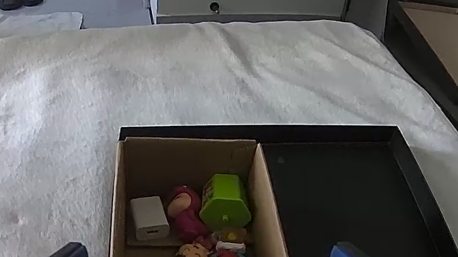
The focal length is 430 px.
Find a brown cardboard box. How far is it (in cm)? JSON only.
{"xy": [273, 217], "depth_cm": 38.6}
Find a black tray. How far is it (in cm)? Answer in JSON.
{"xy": [365, 200], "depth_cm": 52.3}
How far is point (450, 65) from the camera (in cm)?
81.0
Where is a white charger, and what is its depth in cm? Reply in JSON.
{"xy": [149, 219], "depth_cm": 44.1}
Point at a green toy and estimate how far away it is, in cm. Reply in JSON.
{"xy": [226, 202], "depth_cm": 43.8}
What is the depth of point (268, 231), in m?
0.401
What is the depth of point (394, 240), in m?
0.477
